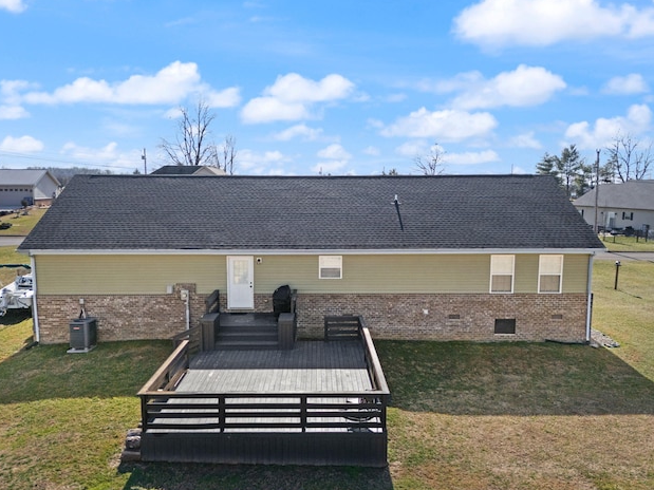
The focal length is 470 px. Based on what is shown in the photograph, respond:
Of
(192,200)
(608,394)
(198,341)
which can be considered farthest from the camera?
(192,200)

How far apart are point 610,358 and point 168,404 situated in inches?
439

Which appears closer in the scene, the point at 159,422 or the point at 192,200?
the point at 159,422

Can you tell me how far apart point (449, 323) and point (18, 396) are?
35.5ft

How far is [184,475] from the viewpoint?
7385mm

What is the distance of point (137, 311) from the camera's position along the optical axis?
532 inches

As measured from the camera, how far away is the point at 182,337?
1181cm

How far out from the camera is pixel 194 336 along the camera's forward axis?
13023 millimetres

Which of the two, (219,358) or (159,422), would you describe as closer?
(159,422)

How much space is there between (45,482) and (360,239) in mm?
9262

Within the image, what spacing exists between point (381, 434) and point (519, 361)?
6146 millimetres

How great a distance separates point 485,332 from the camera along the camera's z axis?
13.8 metres

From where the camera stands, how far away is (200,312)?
1360cm

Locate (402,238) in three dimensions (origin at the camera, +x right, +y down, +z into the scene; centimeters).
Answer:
(218, -20, 1383)

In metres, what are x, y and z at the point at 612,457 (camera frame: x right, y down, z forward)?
(4.76, 3.55, 7.93)

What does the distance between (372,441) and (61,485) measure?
477 centimetres

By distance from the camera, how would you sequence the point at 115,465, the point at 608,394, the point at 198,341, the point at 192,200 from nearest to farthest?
the point at 115,465 → the point at 608,394 → the point at 198,341 → the point at 192,200

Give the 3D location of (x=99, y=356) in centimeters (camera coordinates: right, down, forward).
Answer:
(-596, 292, 1239)

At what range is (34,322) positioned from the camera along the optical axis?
13.3 metres

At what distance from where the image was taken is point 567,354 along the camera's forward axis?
506 inches

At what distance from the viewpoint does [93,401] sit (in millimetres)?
9802

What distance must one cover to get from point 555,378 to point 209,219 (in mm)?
10427

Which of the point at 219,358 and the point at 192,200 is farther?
the point at 192,200
